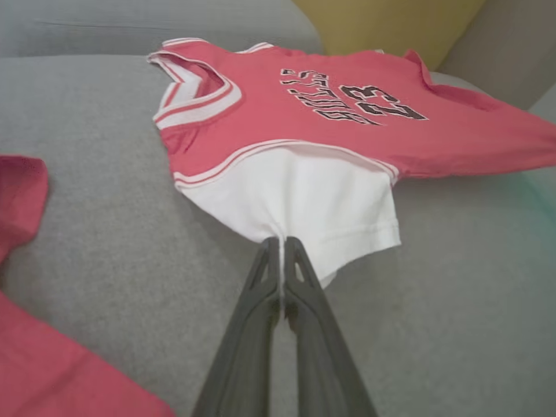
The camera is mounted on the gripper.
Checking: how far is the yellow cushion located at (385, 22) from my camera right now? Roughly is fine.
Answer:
About 56 centimetres from the camera.
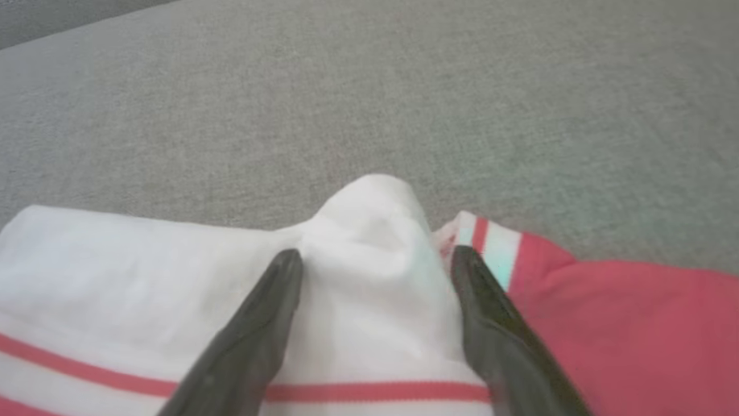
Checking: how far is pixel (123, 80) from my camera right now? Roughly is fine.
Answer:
About 18 centimetres from the camera.
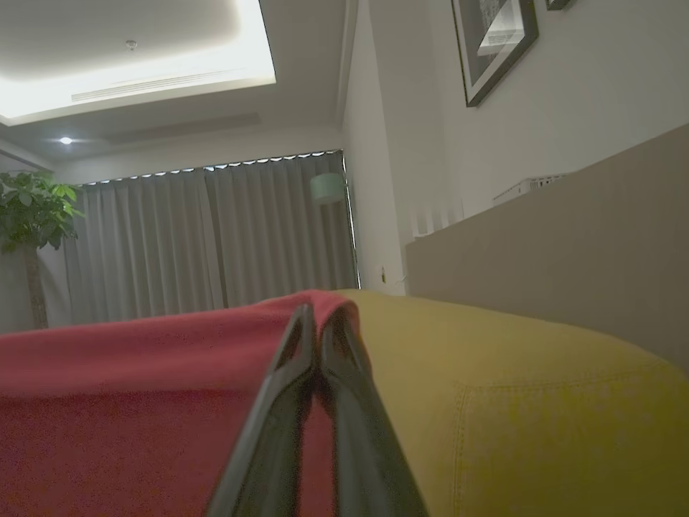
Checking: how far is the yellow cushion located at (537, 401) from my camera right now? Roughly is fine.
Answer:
About 34 centimetres from the camera.
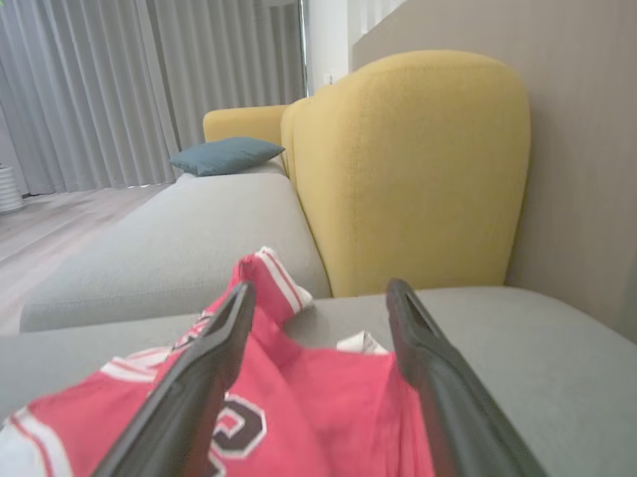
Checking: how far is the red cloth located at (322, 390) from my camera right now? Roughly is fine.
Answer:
About 26 centimetres from the camera.
